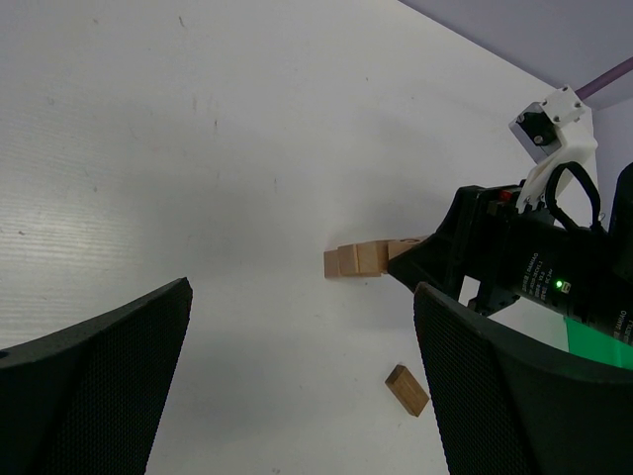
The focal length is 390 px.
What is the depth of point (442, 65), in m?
0.60
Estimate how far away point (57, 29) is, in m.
0.34
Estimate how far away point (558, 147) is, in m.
0.25
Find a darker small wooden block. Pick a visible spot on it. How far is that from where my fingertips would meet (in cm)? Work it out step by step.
Where the fingertips would meet: at (299, 286), depth ~ 14.9 cm
Darker small wooden block: at (401, 381), depth ~ 46.4 cm
Forward = object depth - fingertip depth = 46.4 - 14.9 = 31.5 cm
Right of the fingertips ~ 10.9 cm
Down from the fingertips ~ 15.2 cm
Straight-line distance = sqrt(forward**2 + right**2 + down**2) = sqrt(31.5**2 + 10.9**2 + 15.2**2) = 36.6 cm
